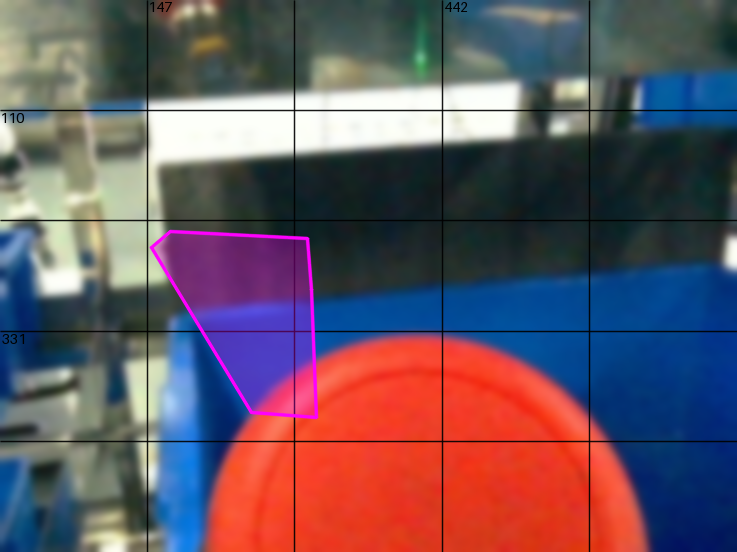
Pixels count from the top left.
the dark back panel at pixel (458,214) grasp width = 0.109 m
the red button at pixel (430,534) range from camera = 0.064 m
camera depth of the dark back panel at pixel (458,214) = 0.579 m
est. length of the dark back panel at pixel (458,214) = 0.468 m
